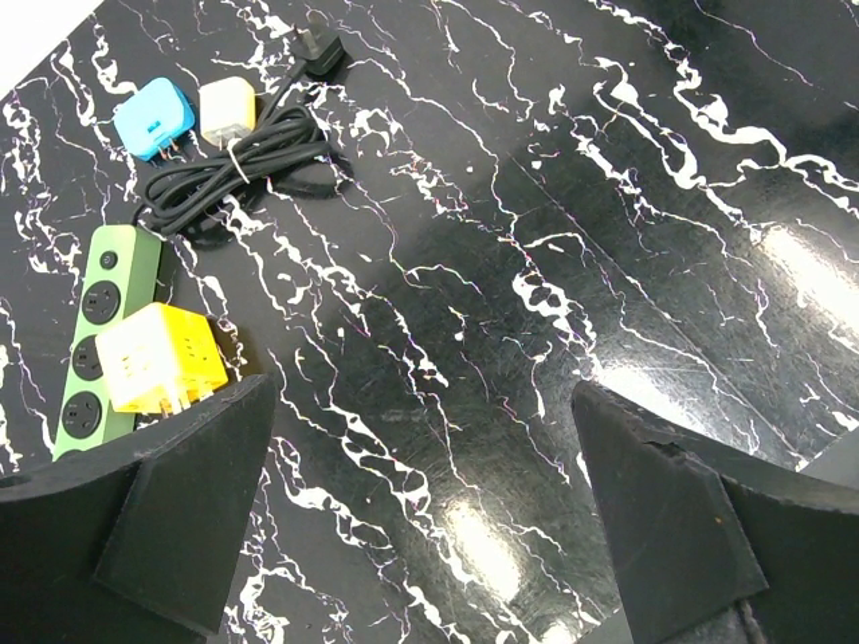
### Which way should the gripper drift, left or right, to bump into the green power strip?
left

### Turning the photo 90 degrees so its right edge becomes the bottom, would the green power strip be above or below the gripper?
above

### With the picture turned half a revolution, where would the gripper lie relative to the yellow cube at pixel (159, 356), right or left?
left

